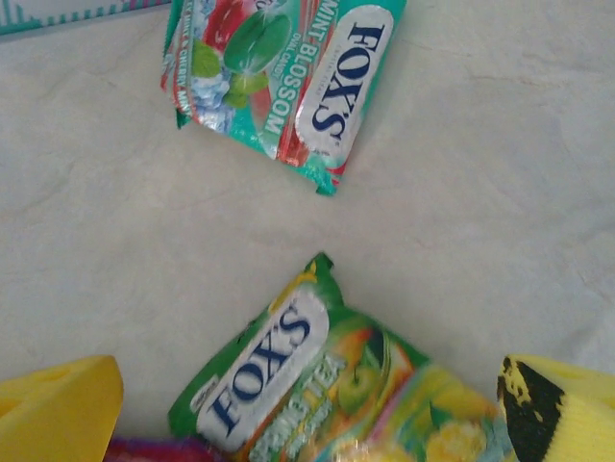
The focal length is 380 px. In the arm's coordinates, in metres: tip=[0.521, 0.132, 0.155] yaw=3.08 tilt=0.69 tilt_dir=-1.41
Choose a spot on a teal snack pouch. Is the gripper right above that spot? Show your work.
Teal snack pouch: pixel (279, 74)
Spot straight below the gripper: (343, 345)
Error right in the picture: about -0.032 m
Error up in the picture: about 0.150 m
Picture right, in the arm's axes = (cos(yaw), sin(yaw)) = (cos(3.08), sin(3.08)) = (-0.998, 0.062)
Picture up, in the arm's axes = (-sin(yaw), cos(yaw)) = (-0.062, -0.998)
Move = error right * picture right + error up * picture up = -0.032 * (-0.998, 0.062) + 0.150 * (-0.062, -0.998) = (0.023, -0.152) m
Target = tip + move = (0.521, 0.132) + (0.023, -0.152) = (0.544, -0.020) m
Distance to move = sqrt(0.023^2 + (-0.152)^2) = 0.154 m
Lined up (within 0.02 m)? 0.154 >= 0.02, so no
